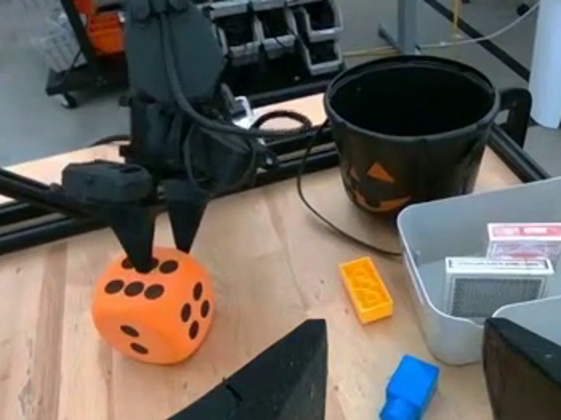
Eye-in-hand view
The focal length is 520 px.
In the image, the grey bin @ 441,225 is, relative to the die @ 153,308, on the right.
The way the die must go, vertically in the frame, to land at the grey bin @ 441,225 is up.
